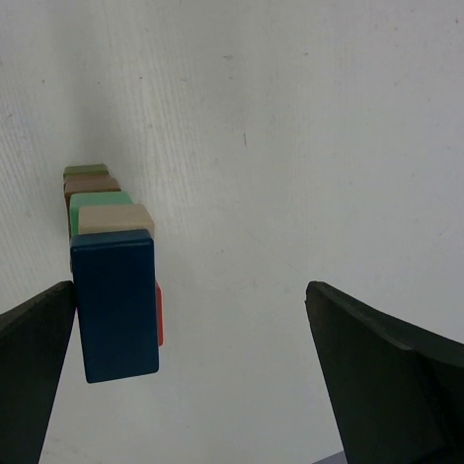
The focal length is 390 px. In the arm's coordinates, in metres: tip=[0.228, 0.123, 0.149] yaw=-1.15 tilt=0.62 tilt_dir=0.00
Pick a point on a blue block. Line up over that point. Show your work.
Blue block: at (113, 262)
Going straight down, the gripper lands at: (136, 191)
Offset right in the image ≈ -0.030 m
Offset up in the image ≈ 0.010 m (measured in the arm's xy plane; from this camera angle, the point appears below the landing spot)
Image right, in the arm's axes = (cos(yaw), sin(yaw)) = (cos(-1.15), sin(-1.15)) = (0.408, -0.913)
Image up, in the arm's axes = (-sin(yaw), cos(yaw)) = (0.913, 0.408)
Move = offset right * image right + offset up * image up = -0.030 * (0.408, -0.913) + 0.010 * (0.913, 0.408) = (-0.003, 0.031) m
New position = tip + move = (0.228, 0.123) + (-0.003, 0.031) = (0.225, 0.154) m
Length of the move = sqrt((-0.003)^2 + 0.031^2) = 0.031 m
Lined up before moving (within 0.02 m)? 0.031 >= 0.02, so no
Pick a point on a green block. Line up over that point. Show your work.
Green block: at (82, 199)
Going straight down, the gripper lands at: (136, 191)
Offset right in the image ≈ -0.039 m
Offset up in the image ≈ 0.020 m (measured in the arm's xy plane; from this camera angle, the point appears below the landing spot)
Image right, in the arm's axes = (cos(yaw), sin(yaw)) = (cos(-1.15), sin(-1.15)) = (0.408, -0.913)
Image up, in the arm's axes = (-sin(yaw), cos(yaw)) = (0.913, 0.408)
Move = offset right * image right + offset up * image up = -0.039 * (0.408, -0.913) + 0.020 * (0.913, 0.408) = (0.002, 0.044) m
New position = tip + move = (0.228, 0.123) + (0.002, 0.044) = (0.230, 0.167) m
Length of the move = sqrt(0.002^2 + 0.044^2) = 0.044 m
Lined up before moving (within 0.02 m)? 0.044 >= 0.02, so no
